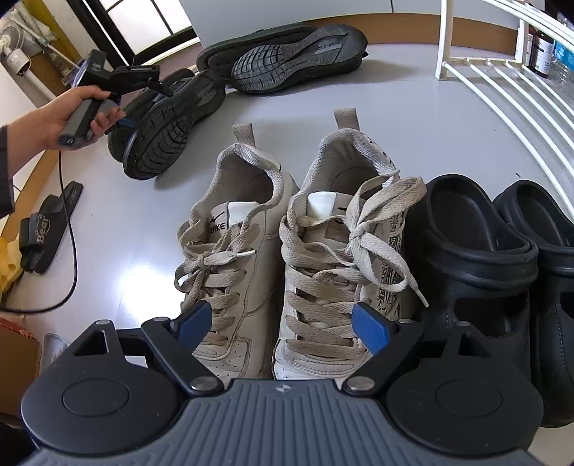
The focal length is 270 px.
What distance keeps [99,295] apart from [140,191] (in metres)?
0.22

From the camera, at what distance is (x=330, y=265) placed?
0.608 feet

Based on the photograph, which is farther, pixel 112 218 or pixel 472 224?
pixel 112 218

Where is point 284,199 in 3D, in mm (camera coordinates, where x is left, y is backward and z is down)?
(0, -234, -39)

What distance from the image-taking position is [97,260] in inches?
16.50

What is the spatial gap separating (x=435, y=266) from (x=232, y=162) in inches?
8.21

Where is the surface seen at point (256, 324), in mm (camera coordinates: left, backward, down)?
(23, -211, 67)

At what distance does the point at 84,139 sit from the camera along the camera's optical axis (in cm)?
29.6

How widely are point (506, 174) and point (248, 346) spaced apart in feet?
1.26

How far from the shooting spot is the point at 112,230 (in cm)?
44.3

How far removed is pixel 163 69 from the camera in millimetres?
882

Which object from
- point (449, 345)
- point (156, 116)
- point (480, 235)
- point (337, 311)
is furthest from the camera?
point (156, 116)

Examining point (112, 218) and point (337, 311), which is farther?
point (112, 218)

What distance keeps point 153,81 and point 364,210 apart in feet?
1.34

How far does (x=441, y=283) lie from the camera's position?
170 mm

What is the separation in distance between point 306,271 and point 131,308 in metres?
0.30

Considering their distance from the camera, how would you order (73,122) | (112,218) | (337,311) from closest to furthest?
(337,311)
(73,122)
(112,218)

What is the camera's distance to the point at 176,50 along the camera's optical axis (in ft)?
3.11

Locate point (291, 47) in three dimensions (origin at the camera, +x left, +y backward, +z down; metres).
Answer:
(-0.013, -0.421, -0.385)

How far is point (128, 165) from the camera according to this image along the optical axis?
0.40 meters

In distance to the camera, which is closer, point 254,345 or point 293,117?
point 254,345

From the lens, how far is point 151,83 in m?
0.35

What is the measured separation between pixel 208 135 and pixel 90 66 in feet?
0.90
